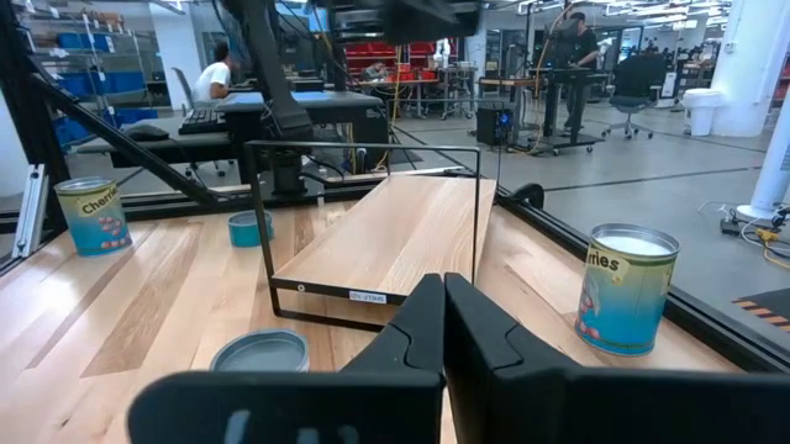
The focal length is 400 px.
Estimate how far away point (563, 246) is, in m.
0.560
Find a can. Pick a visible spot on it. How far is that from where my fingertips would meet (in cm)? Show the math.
Where the fingertips would meet: at (438, 293), depth ≈ 10.9 cm
Can: at (632, 253), depth ≈ 32.1 cm
Ahead = object depth - fingertip depth = 32.1 - 10.9 = 21.2 cm
Right of the fingertips ≈ 17.8 cm
Down from the fingertips ≈ 0.4 cm
Distance = √(ahead² + right² + down²) = √(21.2² + 17.8² + 0.4²) = 27.7 cm
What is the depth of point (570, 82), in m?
4.044
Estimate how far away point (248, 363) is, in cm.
27.7
